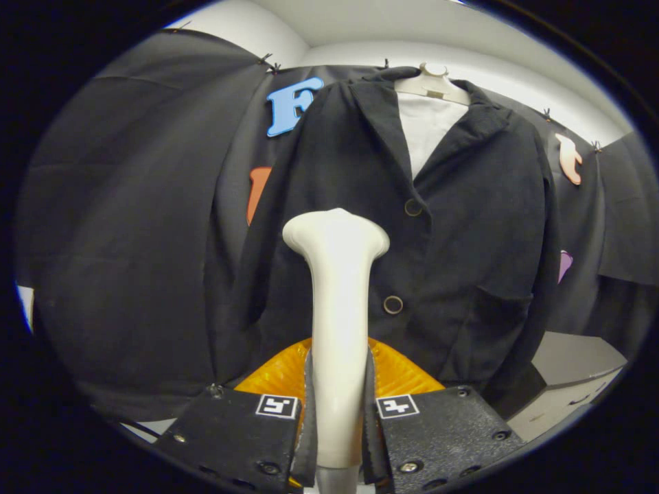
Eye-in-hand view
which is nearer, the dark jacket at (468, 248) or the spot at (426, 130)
the dark jacket
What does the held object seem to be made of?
It seems to be made of smooth, cream-coloured plastic.
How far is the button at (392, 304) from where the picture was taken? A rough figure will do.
around 21 cm
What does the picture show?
A gripper holds a cream-coloured object with a wide, rounded head in front of a dark jacket on a hanger.
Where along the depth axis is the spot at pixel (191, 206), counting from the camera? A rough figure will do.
around 72 cm
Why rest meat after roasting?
Resting helps the meat keep its juices when it is cut.
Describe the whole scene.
A dark jacket hangs on a pale hanger in front of black curtains, with a few colourful shapes, including a blue letter F, on the curtains. In the foreground, a black gripper with orange parts holds a cream-coloured object upright. A pale box-like object sits at the lower right.
